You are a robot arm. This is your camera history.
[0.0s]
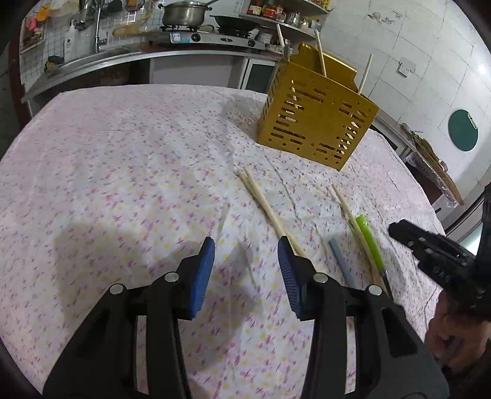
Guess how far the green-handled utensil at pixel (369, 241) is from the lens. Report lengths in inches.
around 7.6 inches
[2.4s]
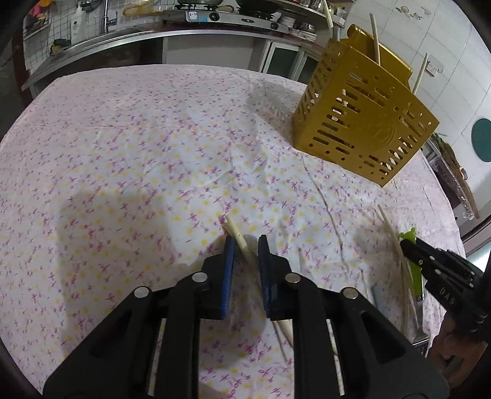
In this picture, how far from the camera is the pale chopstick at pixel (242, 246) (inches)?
around 5.0 inches
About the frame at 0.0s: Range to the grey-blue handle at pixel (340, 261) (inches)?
around 7.0 inches
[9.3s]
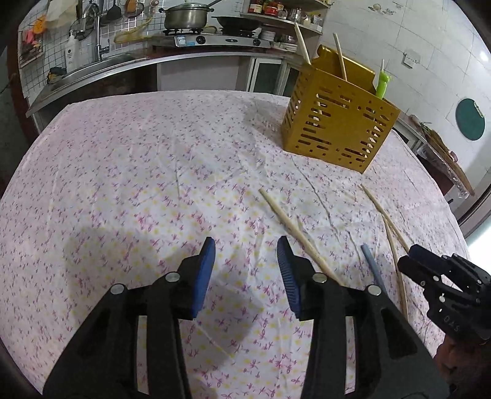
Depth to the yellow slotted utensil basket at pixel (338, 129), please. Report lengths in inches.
around 9.1 inches
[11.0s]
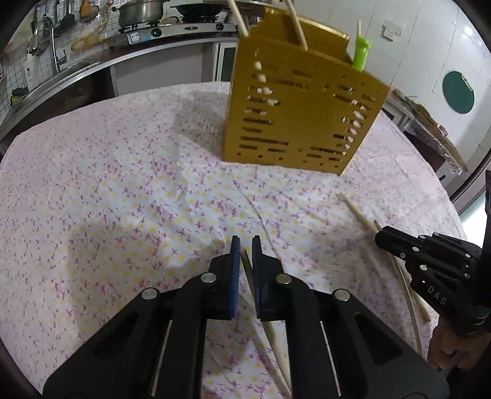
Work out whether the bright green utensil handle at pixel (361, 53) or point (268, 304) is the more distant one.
the bright green utensil handle at pixel (361, 53)
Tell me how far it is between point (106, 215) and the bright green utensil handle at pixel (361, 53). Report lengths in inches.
around 12.8 inches
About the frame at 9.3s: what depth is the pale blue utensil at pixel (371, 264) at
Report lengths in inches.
around 6.7 inches
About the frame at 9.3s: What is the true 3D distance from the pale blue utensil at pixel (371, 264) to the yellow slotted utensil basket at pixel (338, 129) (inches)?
around 7.2 inches
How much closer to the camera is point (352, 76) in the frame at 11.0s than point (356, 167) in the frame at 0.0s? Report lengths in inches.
7.6 inches
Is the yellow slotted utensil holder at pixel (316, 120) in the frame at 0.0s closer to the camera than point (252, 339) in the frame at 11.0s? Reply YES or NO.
NO
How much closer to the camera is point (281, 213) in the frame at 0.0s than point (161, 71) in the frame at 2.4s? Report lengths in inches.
1.8 inches
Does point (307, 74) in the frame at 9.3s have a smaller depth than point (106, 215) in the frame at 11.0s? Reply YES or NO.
NO
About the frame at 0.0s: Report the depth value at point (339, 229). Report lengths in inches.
around 8.1 inches
